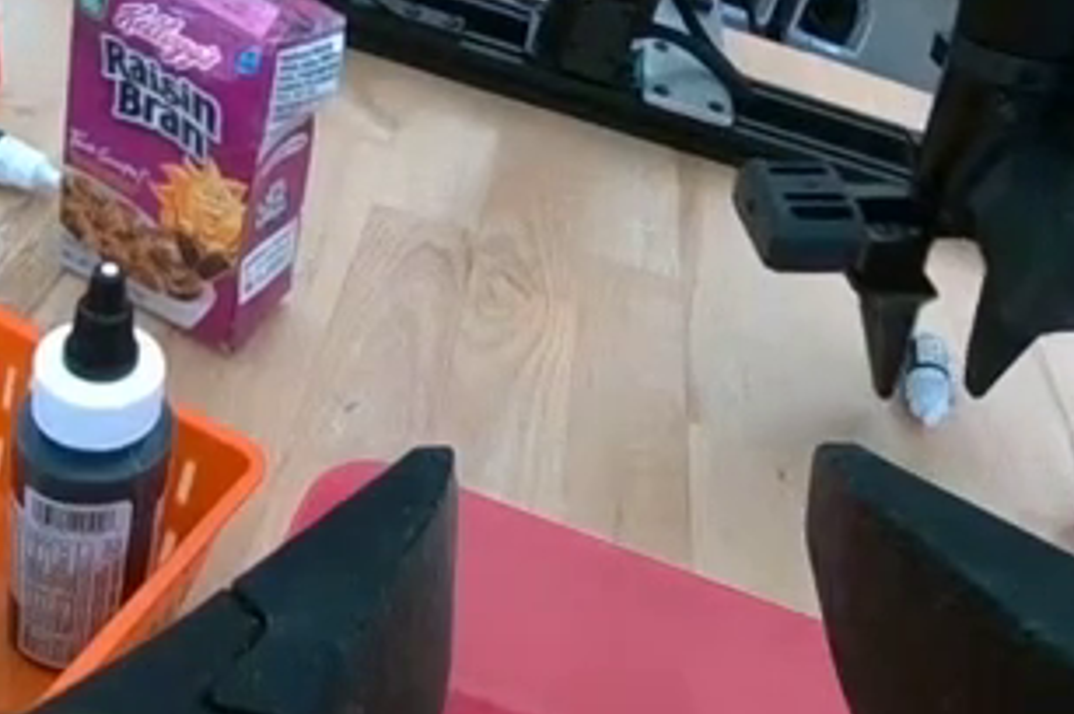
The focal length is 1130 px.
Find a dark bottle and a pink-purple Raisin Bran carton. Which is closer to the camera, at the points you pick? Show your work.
Dark bottle: pixel (89, 418), depth ≈ 23.6 cm
Pink-purple Raisin Bran carton: pixel (208, 47), depth ≈ 32.7 cm
Depths: 23.6 < 32.7
Closer to the camera: dark bottle
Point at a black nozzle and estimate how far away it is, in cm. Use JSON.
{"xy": [99, 348], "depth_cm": 23.5}
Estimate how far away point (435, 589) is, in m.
0.091
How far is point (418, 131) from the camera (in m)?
0.545
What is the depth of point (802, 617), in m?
0.282
